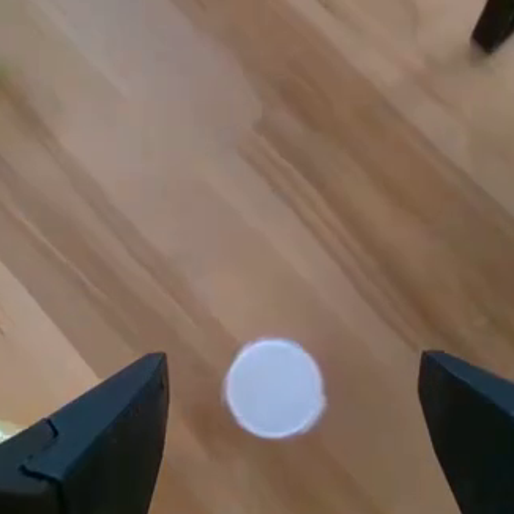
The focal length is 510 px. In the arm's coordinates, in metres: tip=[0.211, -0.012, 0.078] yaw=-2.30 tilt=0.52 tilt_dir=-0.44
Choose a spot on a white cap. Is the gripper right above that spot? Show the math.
White cap: at (276, 399)
Spot straight below the gripper: (317, 364)
Error right in the picture: about -0.016 m
Error up in the picture: about -0.015 m
Picture right, in the arm's axes = (cos(yaw), sin(yaw)) = (cos(-2.30), sin(-2.30)) = (-0.666, -0.746)
Picture up, in the arm's axes = (-sin(yaw), cos(yaw)) = (0.746, -0.666)
Move = error right * picture right + error up * picture up = -0.016 * (-0.666, -0.746) + (-0.015) * (0.746, -0.666) = (-0.001, 0.022) m
Goal = tip + move = (0.211, -0.012) + (-0.001, 0.022) = (0.210, 0.010) m
Distance to move = sqrt((-0.001)^2 + 0.022^2) = 0.022 m
Lined up (within 0.02 m)? 0.022 >= 0.02, so no
